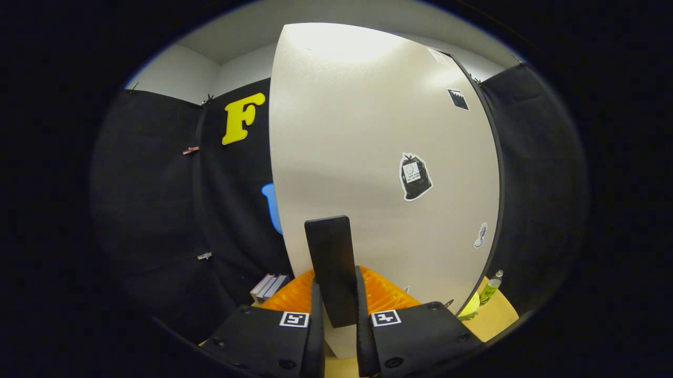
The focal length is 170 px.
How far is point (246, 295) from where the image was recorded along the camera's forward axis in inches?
27.76

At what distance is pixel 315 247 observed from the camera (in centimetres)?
10.5

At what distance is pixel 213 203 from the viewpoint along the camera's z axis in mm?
660

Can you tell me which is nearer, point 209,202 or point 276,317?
point 276,317

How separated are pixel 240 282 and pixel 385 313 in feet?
3.192

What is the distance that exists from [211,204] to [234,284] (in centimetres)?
51.6

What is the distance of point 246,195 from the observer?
2.164 ft

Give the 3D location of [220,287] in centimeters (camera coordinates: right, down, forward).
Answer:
(-69.6, 60.8, 66.3)

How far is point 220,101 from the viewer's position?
609 millimetres

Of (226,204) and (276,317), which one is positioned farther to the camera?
(226,204)

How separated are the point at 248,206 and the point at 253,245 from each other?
0.692 feet

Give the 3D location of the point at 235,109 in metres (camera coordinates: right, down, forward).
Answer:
(-0.508, -0.474, 0.612)

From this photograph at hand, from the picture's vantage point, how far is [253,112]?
0.612 m

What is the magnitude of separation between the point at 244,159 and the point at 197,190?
32.9 centimetres

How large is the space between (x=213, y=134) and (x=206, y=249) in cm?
67.5

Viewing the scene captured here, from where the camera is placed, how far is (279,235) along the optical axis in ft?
2.213

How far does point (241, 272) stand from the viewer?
0.694 meters

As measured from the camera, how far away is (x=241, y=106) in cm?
60.9

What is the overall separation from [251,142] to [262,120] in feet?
0.385

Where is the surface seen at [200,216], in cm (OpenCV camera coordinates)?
(-70.5, 11.6, 64.3)
